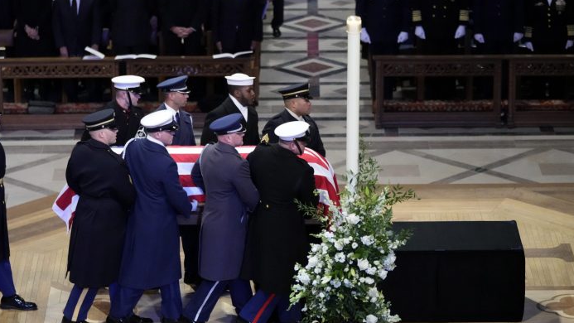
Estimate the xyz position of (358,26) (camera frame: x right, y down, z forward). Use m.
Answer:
(0.32, -0.61, 11.70)

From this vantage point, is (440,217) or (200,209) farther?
(440,217)

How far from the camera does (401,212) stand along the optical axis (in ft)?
68.1

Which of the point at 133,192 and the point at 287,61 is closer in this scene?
the point at 133,192

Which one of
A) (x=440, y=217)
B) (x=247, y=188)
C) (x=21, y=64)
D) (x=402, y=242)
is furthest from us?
(x=21, y=64)

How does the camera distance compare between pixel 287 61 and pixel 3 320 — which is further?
pixel 287 61

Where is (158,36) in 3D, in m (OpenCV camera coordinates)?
(-1.35, -1.31, 27.17)

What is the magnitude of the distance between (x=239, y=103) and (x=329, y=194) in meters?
1.85

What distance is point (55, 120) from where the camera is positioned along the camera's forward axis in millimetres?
26322

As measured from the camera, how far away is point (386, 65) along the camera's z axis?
26.2m

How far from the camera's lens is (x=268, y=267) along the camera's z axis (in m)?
16.4

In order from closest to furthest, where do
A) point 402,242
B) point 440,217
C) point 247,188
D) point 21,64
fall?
point 402,242 < point 247,188 < point 440,217 < point 21,64

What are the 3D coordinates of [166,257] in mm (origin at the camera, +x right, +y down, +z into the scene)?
(-781, 628, 16762)

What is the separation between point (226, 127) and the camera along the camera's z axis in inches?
645

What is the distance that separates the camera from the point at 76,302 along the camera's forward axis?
17.1 meters

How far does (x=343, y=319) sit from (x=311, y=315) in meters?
0.20

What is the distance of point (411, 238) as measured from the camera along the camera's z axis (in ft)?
56.3

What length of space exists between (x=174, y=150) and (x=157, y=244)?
123 cm

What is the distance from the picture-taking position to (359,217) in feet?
43.6

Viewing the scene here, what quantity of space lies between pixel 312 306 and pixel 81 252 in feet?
11.2

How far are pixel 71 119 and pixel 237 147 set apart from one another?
8.69 m

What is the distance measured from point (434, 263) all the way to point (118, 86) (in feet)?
10.2

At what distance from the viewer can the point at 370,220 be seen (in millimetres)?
13318
